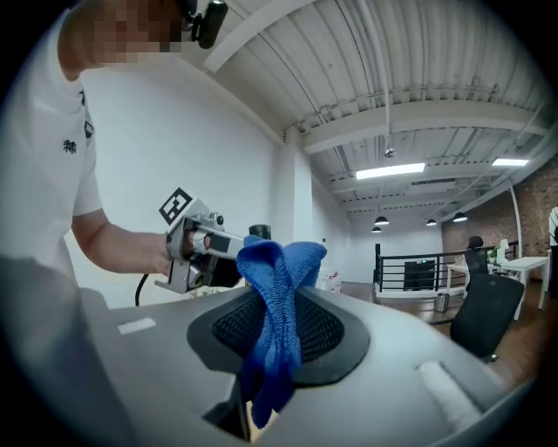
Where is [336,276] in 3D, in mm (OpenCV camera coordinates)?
(1363, 1335, 2924)

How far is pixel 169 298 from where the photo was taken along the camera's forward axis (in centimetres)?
61.8

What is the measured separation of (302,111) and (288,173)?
94.0cm

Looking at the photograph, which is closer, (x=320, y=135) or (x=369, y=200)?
(x=320, y=135)

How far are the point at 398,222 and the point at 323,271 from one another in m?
4.715

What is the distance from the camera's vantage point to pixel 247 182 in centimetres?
126.2

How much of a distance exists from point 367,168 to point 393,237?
3.574 m

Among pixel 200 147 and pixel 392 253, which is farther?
pixel 392 253

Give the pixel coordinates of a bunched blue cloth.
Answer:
[276, 292]

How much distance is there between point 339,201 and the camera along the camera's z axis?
4593 mm

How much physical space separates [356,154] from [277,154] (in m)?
1.651

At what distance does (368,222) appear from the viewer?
4.829 metres

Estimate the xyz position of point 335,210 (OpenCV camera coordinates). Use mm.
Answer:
(1707, -331, 3950)

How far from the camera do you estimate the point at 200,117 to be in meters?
0.854

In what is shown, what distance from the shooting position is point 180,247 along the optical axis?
0.142 m

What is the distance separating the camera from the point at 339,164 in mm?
2637

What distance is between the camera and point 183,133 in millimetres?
757

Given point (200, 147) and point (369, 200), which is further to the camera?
point (369, 200)
